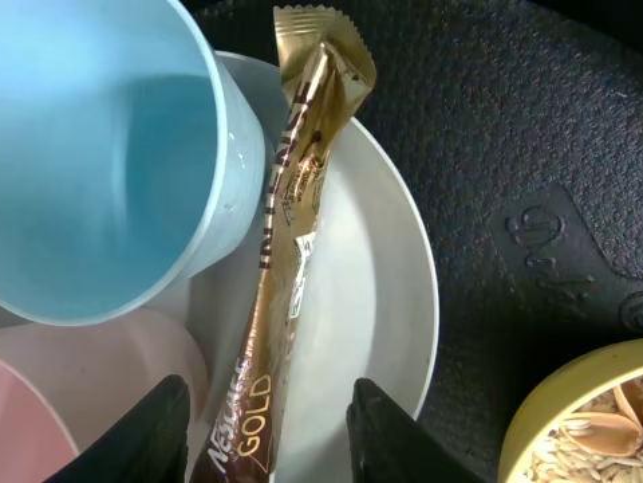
<question>In gripper-forward terms, how far away is the yellow bowl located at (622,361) from the tips? A rough figure will do.</question>
<answer>3cm</answer>
<question>Which way must you shift to be aligned with the yellow bowl: left or right?</question>
<answer>right</answer>
